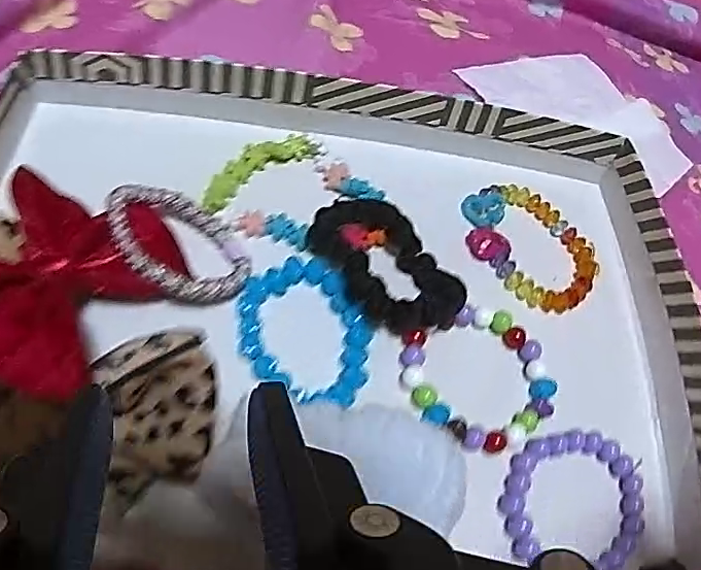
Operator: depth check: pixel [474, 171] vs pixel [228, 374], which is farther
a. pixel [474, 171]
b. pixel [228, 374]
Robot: a. pixel [474, 171]
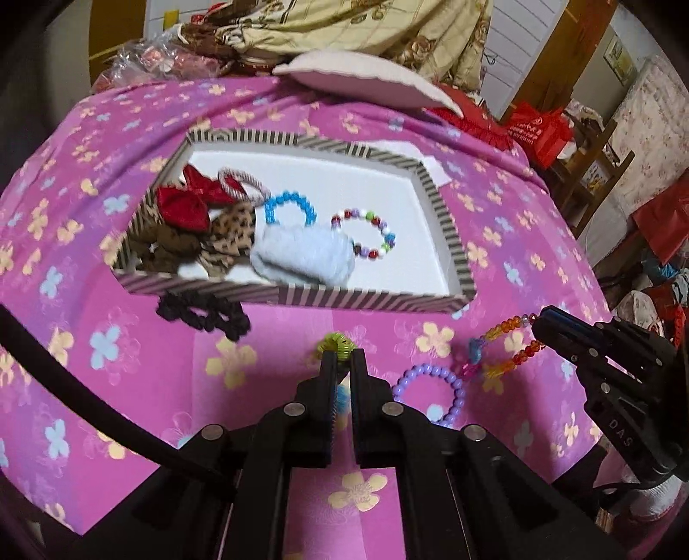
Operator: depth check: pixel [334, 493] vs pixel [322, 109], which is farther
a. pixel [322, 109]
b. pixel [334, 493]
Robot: a. pixel [322, 109]
